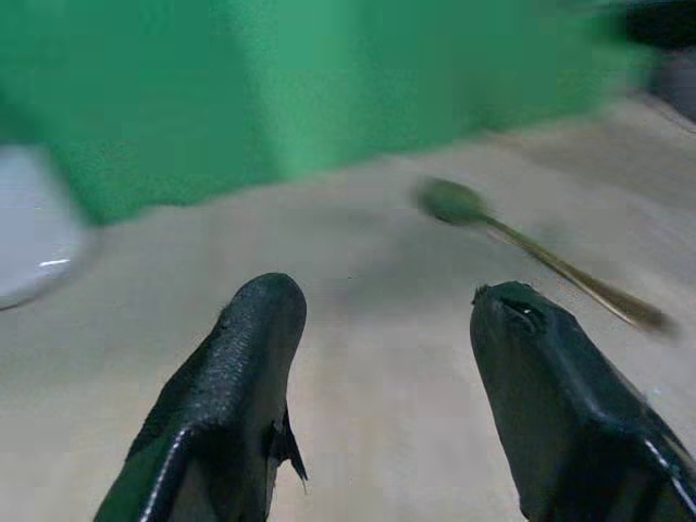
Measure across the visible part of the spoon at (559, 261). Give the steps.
Physical size ≈ 19.1 cm
Endpoints: (421, 186), (673, 323)
Apparent size = √((673 − 421)² + (323 − 186)²) = 287 px
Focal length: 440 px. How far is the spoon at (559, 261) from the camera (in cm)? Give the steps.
Depth = focal length × physical size / apparent size = 440 × 19.1 / 287 = 29.3 cm
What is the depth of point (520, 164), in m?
0.370
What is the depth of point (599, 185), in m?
0.330
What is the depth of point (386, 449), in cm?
20.0
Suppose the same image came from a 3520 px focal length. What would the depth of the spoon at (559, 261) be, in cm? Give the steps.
Depth = focal length × physical size / apparent size = 3520 × 19.1 / 287 = 234.3 cm
